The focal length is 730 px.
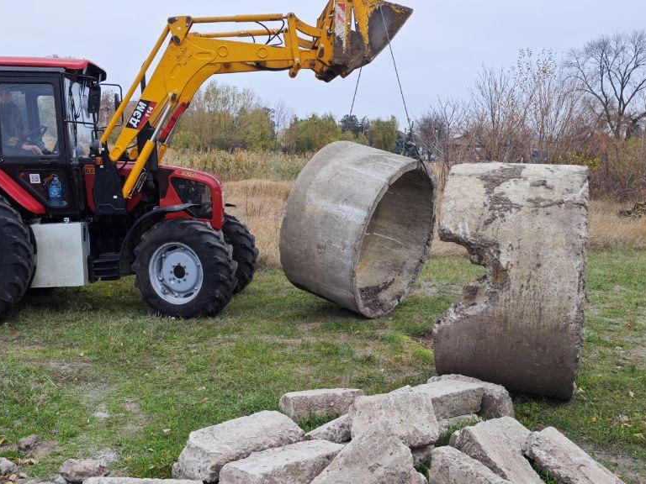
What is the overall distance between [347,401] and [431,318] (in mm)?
3203

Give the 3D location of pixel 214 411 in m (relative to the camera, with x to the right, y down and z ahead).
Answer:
(-0.71, 1.10, 4.73)

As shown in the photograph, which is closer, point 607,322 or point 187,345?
point 187,345

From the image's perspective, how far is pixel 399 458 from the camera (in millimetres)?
3442

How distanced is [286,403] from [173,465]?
0.90 m

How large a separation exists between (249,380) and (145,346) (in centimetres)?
129

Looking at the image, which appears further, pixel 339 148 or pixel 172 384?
pixel 339 148

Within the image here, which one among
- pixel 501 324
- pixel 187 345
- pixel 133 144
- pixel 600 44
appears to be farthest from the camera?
pixel 600 44

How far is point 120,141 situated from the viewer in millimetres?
7317

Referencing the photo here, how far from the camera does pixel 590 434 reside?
470 centimetres

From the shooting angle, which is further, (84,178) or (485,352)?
(84,178)

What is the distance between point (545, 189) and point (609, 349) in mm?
2429

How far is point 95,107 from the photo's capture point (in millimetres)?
7458

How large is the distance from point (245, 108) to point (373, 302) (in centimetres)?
1970

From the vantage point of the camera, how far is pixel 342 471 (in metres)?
3.42

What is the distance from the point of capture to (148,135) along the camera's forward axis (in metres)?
7.59

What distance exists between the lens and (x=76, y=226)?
23.3 feet

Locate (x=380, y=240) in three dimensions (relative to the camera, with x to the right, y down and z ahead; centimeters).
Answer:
(69, -2, 881)

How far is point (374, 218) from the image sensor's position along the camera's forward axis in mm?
8977

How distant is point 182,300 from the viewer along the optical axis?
7.27 meters

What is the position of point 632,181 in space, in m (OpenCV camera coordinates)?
(7.88, -1.53, 18.73)

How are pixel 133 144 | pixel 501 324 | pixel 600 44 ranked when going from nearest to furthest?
pixel 501 324 → pixel 133 144 → pixel 600 44

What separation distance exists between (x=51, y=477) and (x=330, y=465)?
4.93 ft
